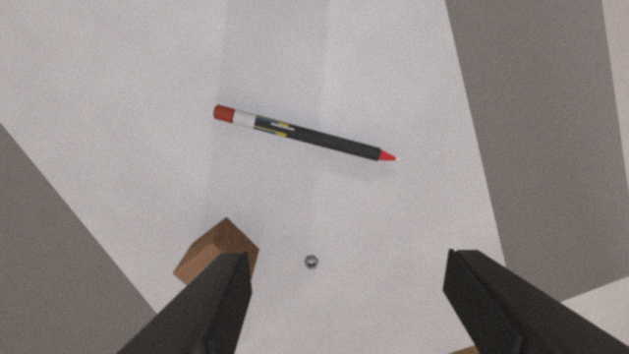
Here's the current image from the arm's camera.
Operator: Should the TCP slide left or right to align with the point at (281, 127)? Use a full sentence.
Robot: Relative to the gripper, the point at (281, 127) is on the left.
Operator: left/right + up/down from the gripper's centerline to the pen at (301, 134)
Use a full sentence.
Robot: Centering the claw on the pen at (301, 134) means moving it 2.1 cm to the left and 3.1 cm up.
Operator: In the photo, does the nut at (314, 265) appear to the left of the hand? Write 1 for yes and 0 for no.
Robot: 1
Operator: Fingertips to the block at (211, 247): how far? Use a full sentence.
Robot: Measured at the fingertips, my distance to the block at (211, 247) is 11.0 cm.
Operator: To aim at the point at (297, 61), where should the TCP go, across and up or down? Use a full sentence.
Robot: Relative to where the gripper currently aims, the point at (297, 61) lies 2.3 cm to the left and 7.4 cm up.
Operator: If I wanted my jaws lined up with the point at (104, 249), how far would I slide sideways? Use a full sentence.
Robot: The lateral shift required before the jaws line up with the point at (104, 249) is 17.3 cm to the left.
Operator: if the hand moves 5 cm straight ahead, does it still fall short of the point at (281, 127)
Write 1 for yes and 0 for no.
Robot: 1
